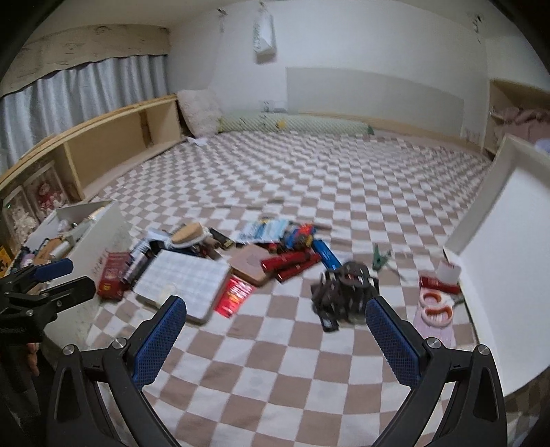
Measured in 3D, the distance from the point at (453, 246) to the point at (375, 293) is 9.4 inches.
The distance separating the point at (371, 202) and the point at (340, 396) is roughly 16.8 inches.
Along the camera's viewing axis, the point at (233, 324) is 10.0 inches out.
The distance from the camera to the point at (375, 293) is 9.3 inches.
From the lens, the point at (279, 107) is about 44.4 inches away.
